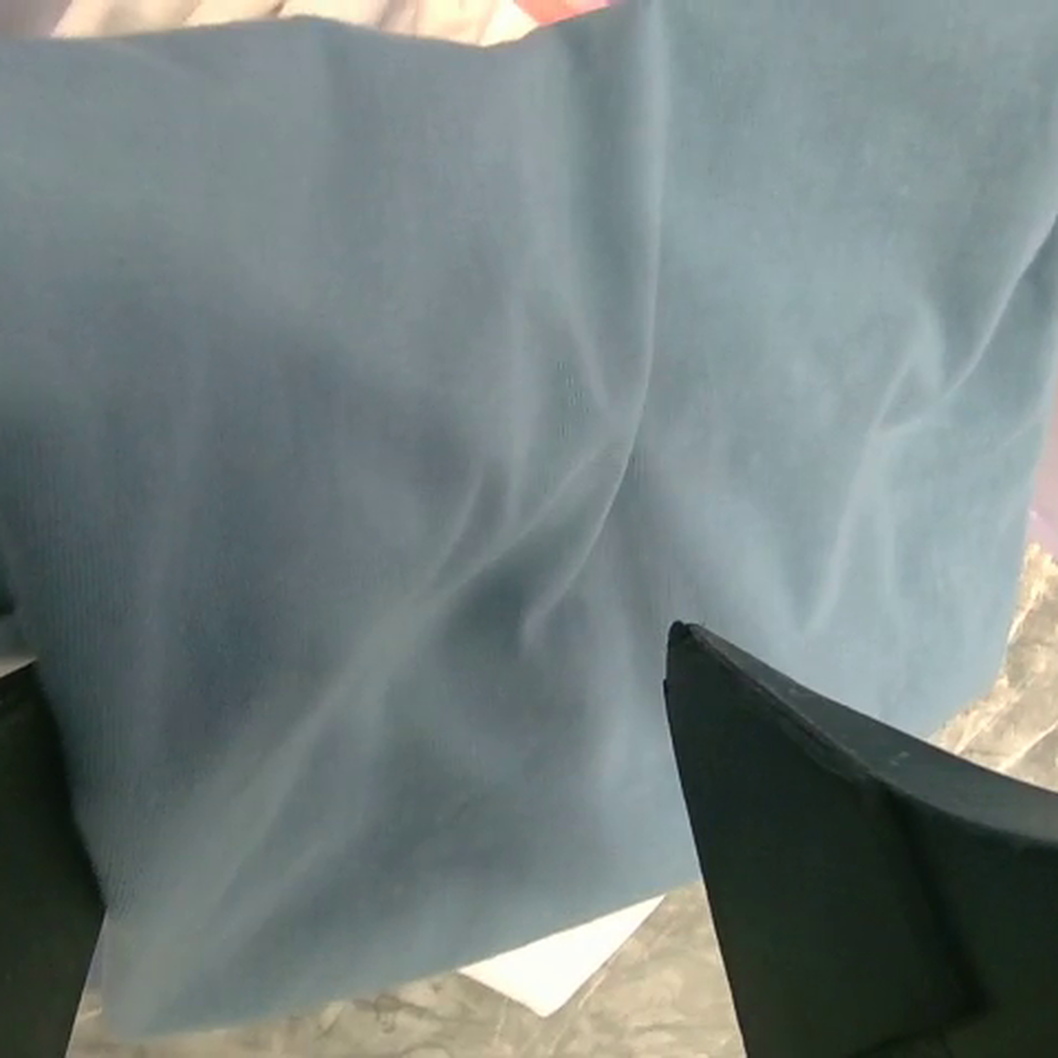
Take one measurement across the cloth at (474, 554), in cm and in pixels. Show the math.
True span ~ 17.6 cm
Opposite edges: (448, 44), (495, 951)
Span in pixels = sqrt((495 - 448)**2 + (951 - 44)**2) = 908 px
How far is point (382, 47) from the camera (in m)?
0.135
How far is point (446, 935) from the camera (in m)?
0.178
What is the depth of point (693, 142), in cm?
17.0
